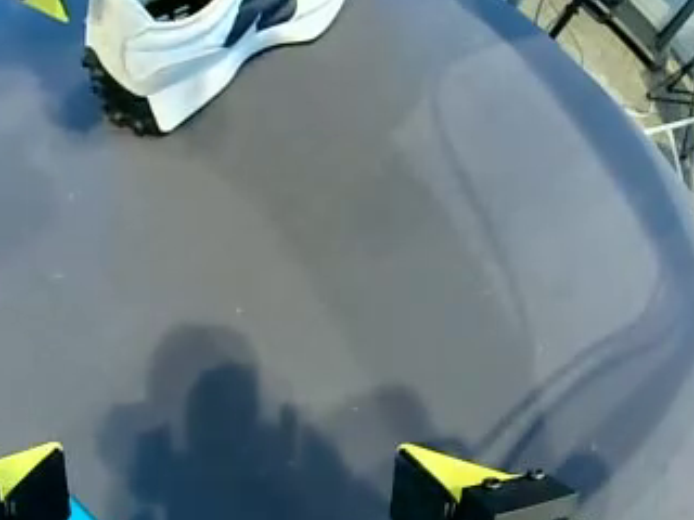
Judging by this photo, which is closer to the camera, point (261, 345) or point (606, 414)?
point (261, 345)

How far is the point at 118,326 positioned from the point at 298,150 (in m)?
0.18

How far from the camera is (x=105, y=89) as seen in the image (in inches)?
10.96

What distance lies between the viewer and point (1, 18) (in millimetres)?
315

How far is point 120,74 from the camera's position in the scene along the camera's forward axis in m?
0.26

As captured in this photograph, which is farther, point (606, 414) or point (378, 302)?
point (606, 414)

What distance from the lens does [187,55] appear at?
27.4 centimetres

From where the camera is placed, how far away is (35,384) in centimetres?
24.2

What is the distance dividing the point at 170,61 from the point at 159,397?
0.22 m

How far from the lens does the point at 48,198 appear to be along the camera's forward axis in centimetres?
27.9

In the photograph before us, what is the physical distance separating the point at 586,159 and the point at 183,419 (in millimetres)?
431

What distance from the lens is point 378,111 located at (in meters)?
0.36

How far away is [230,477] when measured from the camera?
0.849 feet

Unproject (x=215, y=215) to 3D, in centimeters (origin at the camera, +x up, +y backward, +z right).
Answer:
(3.1, -30.6, -9.0)

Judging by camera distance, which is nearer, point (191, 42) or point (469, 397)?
point (191, 42)

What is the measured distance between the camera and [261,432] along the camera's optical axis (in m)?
0.27

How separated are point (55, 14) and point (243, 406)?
0.26 metres

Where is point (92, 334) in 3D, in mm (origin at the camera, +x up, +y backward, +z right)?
(-49, -262, -163)

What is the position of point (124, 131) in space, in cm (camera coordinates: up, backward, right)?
(10.1, -30.9, -16.4)

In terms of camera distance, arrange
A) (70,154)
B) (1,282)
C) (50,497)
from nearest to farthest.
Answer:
(50,497), (1,282), (70,154)

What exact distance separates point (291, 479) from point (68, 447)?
0.484ft

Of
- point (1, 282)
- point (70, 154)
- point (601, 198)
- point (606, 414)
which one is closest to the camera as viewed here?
point (1, 282)

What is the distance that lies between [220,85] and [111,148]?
0.10 m
